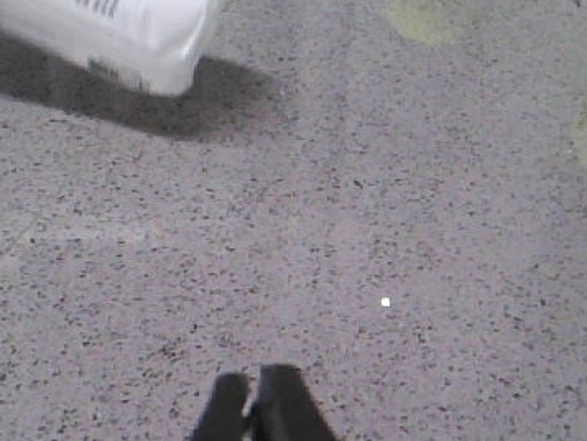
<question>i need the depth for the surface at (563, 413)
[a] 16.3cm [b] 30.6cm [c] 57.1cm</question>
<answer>[b] 30.6cm</answer>
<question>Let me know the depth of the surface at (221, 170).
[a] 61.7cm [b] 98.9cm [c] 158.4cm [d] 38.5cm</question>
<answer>[d] 38.5cm</answer>
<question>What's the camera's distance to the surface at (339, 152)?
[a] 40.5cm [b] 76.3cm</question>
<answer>[a] 40.5cm</answer>
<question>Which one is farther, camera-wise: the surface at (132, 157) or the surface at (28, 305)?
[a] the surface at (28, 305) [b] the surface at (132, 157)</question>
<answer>[b] the surface at (132, 157)</answer>
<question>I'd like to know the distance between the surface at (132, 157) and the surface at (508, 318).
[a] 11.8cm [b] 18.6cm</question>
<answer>[b] 18.6cm</answer>
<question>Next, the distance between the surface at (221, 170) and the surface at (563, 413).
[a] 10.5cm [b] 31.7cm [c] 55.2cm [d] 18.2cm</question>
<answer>[d] 18.2cm</answer>
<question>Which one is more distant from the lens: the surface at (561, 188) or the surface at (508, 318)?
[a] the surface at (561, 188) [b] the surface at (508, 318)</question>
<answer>[a] the surface at (561, 188)</answer>
